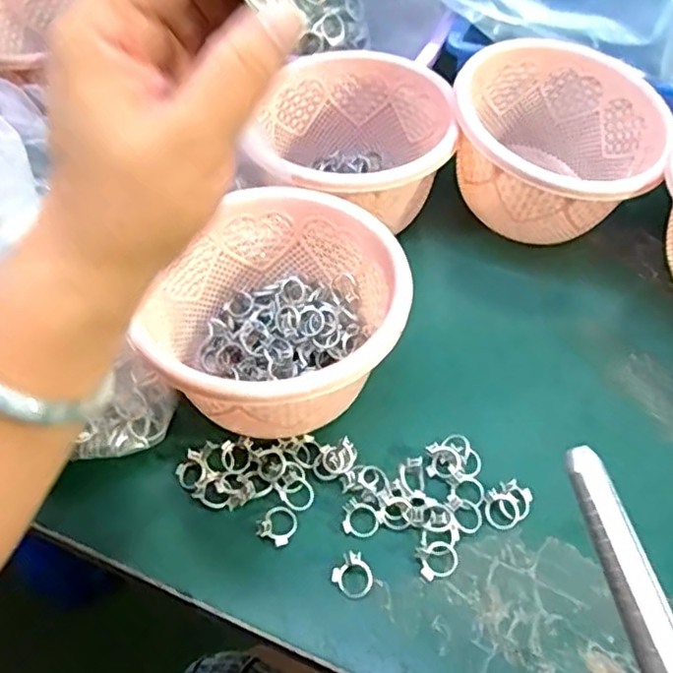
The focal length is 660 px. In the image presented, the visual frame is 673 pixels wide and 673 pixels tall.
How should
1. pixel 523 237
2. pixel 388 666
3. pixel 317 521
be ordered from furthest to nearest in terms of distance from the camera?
pixel 523 237
pixel 317 521
pixel 388 666

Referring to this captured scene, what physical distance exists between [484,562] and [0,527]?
0.751 ft

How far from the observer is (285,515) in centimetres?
35.5

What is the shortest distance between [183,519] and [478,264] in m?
0.264

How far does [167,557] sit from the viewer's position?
1.145 ft

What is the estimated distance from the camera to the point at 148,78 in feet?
0.662

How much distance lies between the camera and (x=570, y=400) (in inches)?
15.82

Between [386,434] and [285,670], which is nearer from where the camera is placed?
[386,434]

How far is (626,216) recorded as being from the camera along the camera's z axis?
51.0 centimetres

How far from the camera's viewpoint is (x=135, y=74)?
199mm

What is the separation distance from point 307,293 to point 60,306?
20.2 cm

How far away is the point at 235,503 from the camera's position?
1.180ft

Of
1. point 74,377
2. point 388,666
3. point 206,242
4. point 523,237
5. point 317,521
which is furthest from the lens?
point 523,237

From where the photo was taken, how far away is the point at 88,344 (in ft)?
0.768

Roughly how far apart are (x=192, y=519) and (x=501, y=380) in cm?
20.1

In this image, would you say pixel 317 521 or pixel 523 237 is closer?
pixel 317 521

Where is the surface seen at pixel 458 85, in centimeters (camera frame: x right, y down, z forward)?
(8.3, -17.1, 45.1)

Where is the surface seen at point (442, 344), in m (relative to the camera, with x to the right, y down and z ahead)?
(0.068, 0.005, 0.425)

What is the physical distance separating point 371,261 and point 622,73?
252 mm

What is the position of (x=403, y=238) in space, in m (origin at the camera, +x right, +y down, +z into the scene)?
(0.050, -0.073, 0.492)

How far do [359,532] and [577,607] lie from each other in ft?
0.371

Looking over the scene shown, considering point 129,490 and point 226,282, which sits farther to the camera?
point 226,282

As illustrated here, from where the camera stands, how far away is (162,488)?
36.7 centimetres
